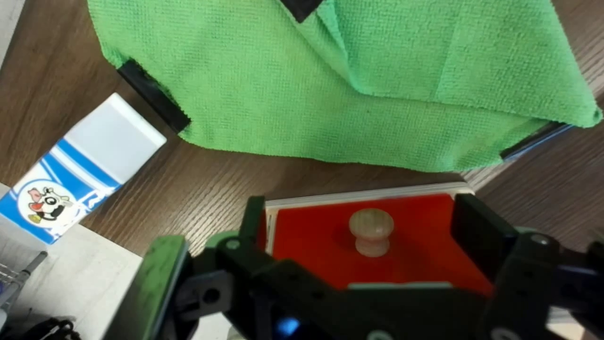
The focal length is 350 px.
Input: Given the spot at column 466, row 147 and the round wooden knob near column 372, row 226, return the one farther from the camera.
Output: The spot at column 466, row 147.
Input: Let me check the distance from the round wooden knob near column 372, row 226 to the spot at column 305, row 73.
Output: My estimate is 9.4 centimetres.
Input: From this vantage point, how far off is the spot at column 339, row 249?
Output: Somewhere near 18.8 centimetres.
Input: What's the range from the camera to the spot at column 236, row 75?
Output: 20.4 centimetres.
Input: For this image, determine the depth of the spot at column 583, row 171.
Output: The depth is 22.6 centimetres.
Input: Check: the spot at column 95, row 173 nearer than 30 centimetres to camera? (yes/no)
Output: Yes.
